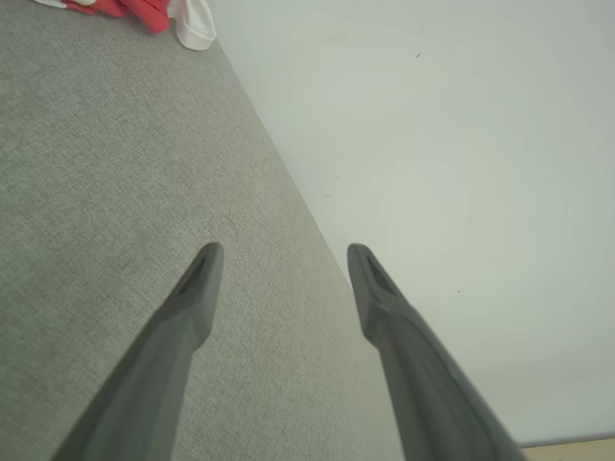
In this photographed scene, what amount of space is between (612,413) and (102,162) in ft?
5.144

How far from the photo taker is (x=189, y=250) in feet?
0.636

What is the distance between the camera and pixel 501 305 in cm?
85.3

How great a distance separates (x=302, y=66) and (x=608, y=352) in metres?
1.127

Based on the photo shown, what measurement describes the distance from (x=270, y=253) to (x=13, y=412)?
20.4 centimetres

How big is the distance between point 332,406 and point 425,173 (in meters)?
0.489

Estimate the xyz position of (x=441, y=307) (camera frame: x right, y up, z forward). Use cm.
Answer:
(34.5, -20.1, 86.7)

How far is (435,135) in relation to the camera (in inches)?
23.95

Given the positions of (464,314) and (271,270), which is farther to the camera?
(464,314)

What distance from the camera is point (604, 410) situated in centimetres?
108.6

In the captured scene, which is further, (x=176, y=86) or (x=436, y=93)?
(x=436, y=93)

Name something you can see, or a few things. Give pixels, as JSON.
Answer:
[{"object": "garment", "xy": [139, 9]}]

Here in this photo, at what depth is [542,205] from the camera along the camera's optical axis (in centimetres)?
68.7

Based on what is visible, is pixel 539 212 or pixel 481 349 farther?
pixel 481 349

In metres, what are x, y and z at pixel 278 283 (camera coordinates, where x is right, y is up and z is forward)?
(-0.027, -0.047, 0.284)

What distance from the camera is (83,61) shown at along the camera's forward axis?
0.158 metres

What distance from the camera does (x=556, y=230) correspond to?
0.719m

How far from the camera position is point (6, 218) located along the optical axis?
0.361ft
